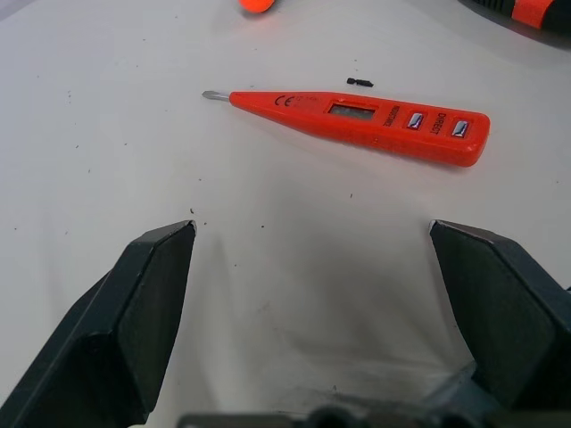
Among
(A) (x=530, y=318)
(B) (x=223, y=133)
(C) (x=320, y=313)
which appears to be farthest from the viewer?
(B) (x=223, y=133)

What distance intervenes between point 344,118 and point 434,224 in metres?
0.049

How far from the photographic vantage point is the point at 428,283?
9.8 cm

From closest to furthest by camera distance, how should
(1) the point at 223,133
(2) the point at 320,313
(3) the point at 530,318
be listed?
(3) the point at 530,318
(2) the point at 320,313
(1) the point at 223,133

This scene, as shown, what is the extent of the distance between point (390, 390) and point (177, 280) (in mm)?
60

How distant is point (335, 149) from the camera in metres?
0.128

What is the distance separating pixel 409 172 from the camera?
0.116 meters

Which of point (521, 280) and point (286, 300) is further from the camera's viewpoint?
point (286, 300)

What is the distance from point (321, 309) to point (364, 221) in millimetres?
31

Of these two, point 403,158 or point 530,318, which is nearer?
point 530,318

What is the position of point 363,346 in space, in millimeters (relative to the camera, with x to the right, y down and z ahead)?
(21, 35, 94)

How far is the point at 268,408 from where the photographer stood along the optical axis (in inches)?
3.64

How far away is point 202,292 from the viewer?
0.113 meters

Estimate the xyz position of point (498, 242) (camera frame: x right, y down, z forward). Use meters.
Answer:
(0.045, 0.006, 0.075)

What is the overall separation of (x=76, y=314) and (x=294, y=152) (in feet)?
0.300

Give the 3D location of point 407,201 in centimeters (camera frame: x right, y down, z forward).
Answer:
(3.8, -0.4, 11.1)

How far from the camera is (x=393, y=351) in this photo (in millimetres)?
92

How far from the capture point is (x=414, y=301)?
0.317 ft

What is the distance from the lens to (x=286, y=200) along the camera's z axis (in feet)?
0.404

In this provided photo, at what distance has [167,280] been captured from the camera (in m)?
0.079

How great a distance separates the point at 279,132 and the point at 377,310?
7.8cm

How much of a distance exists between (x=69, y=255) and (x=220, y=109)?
86 millimetres

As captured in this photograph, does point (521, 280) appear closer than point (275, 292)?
Yes
